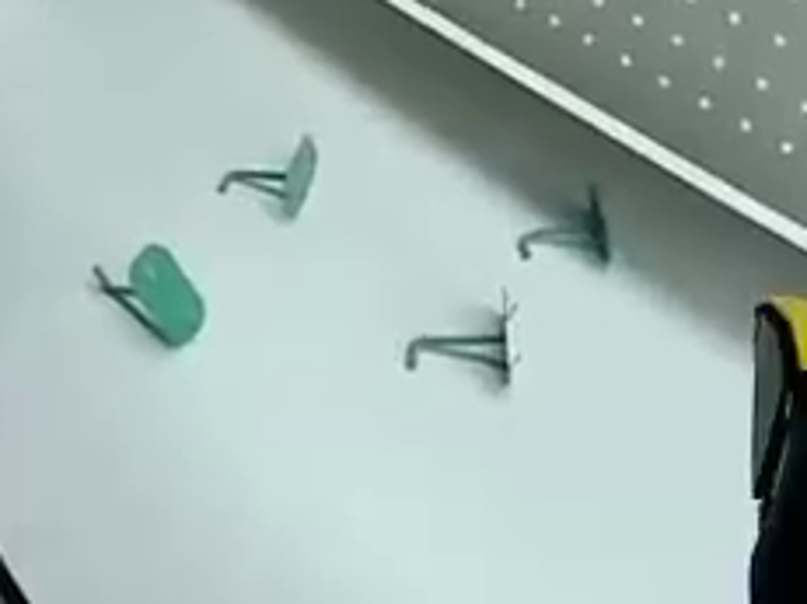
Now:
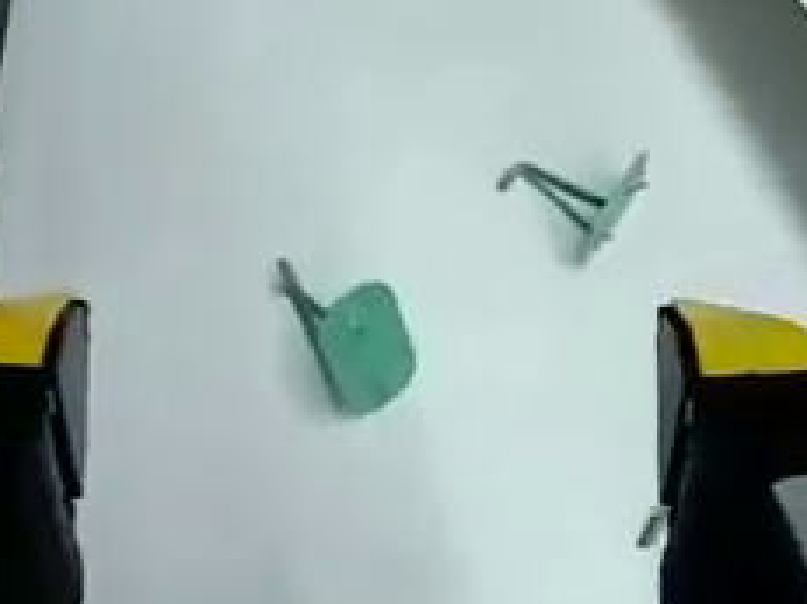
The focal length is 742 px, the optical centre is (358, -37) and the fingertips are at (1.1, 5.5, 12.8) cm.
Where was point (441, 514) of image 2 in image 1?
[260, 393]
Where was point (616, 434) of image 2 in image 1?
[359, 313]
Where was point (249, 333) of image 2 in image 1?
[87, 320]
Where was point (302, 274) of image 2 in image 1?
[109, 273]
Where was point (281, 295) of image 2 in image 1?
[101, 293]
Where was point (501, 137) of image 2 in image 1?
[212, 159]
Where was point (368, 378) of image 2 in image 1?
[177, 319]
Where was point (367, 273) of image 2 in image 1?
[145, 243]
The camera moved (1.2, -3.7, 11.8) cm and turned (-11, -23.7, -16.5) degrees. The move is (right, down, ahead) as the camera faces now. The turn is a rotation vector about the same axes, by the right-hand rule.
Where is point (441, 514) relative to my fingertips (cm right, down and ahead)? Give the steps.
Same point in image 1: (260, 393)
Lens distortion: too large to triangulate
Estimated depth ≈ 15.8 cm
Right of the camera ≈ 2.2 cm
Down from the camera ≈ 14.9 cm
From the fingertips = (right, down, depth) - fingertips = (2.2, 14.9, 15.8) - (1.1, 5.5, 12.8) = (1.1, 9.4, 3.0) cm
Between the fingers? no
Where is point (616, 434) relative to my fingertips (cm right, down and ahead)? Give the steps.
Same point in image 1: (359, 313)
Lens distortion: too large to triangulate
Estimated depth ≈ 17.6 cm
Right of the camera ≈ 7.6 cm
Down from the camera ≈ 13.9 cm
From the fingertips = (right, down, depth) - fingertips = (7.6, 13.9, 17.6) - (1.1, 5.5, 12.8) = (6.5, 8.4, 4.8) cm
Between the fingers? no
